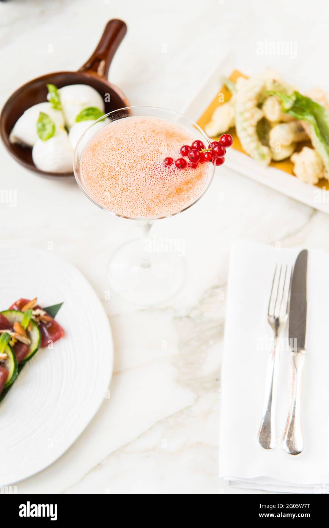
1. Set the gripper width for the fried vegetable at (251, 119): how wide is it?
3.0 cm
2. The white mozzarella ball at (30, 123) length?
6.2 cm
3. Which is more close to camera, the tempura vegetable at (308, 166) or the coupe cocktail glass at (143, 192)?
the coupe cocktail glass
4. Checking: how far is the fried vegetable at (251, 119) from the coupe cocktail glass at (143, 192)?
20.0 cm
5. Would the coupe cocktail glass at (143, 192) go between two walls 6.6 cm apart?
no
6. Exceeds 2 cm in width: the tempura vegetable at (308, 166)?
yes
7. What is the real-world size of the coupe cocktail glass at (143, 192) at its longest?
18.0 cm
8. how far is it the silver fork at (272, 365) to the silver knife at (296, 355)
2.5 cm
